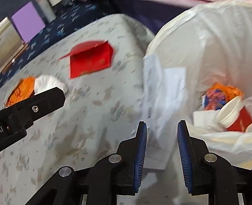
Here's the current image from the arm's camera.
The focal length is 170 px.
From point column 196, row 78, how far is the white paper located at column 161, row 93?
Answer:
0.222 m
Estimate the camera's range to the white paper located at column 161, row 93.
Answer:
0.159 m
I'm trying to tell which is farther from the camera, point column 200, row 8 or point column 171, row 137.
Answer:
point column 200, row 8
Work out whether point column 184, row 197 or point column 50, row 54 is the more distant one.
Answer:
point column 50, row 54
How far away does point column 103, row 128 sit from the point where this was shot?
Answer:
0.208 m
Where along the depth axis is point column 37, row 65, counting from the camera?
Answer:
0.438 m
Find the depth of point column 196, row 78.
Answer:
0.340 m
